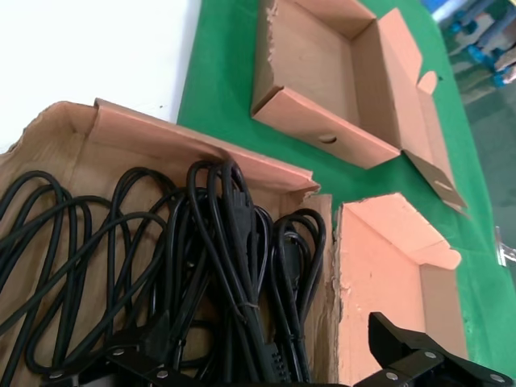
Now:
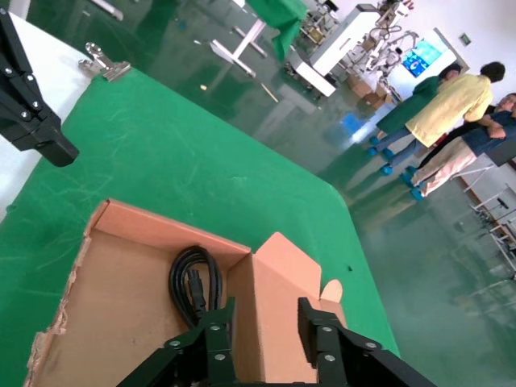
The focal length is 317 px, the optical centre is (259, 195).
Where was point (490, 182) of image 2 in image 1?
out of view
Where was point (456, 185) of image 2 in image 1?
out of view
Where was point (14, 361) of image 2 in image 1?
[239, 40]
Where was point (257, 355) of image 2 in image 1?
[384, 77]
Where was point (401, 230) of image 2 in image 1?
[471, 115]
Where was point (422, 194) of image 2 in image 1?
[505, 80]
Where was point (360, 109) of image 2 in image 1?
out of view
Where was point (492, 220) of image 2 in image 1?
out of view
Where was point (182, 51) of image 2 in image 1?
out of view
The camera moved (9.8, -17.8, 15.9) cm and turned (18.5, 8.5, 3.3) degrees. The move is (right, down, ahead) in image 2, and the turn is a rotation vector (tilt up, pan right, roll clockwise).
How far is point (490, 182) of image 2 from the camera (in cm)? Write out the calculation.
Same point in image 1: out of view, so can't triangulate
Depth ≈ 522.9 cm
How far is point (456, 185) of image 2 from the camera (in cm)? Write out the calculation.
Same point in image 1: out of view, so can't triangulate
Depth ≈ 566.0 cm
